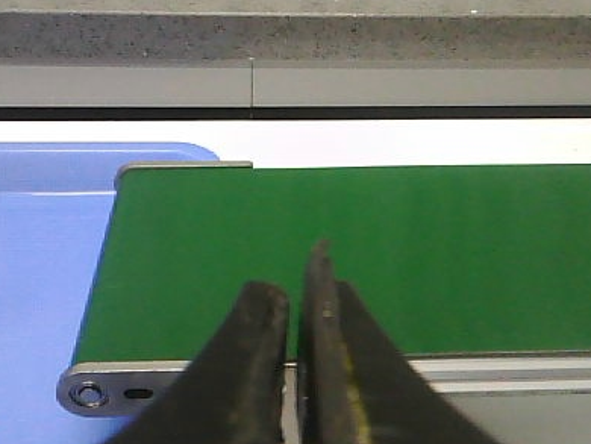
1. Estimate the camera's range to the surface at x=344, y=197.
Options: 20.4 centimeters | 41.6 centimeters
41.6 centimeters
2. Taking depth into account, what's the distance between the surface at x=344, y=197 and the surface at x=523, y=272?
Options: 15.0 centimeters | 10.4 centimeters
10.4 centimeters
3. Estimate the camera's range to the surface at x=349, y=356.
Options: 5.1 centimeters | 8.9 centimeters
8.9 centimeters
